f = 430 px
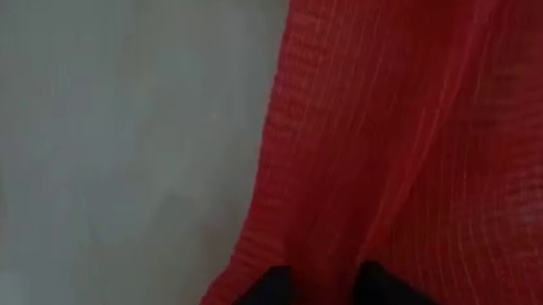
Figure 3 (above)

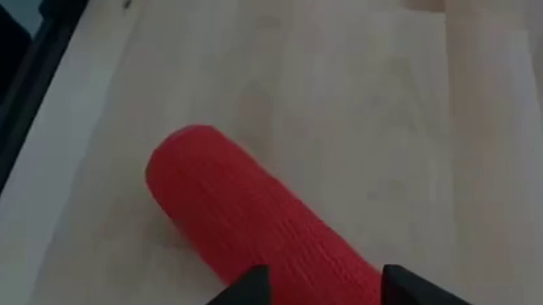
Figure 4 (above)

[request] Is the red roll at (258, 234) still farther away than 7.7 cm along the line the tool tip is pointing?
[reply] No
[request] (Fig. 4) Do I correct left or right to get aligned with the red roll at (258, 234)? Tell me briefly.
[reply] To center on the red roll at (258, 234), the arm must translate left.
